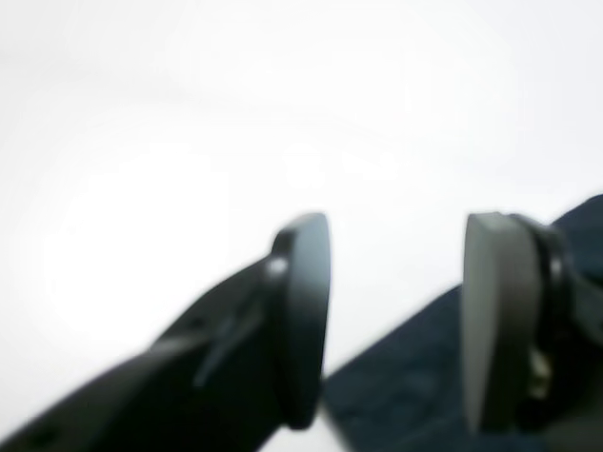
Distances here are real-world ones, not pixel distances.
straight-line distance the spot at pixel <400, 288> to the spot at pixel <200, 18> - 19.6cm.
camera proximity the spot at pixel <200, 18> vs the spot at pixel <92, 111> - The spot at pixel <92, 111>.
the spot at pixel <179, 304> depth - 23.9cm.
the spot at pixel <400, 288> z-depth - 25.9cm.
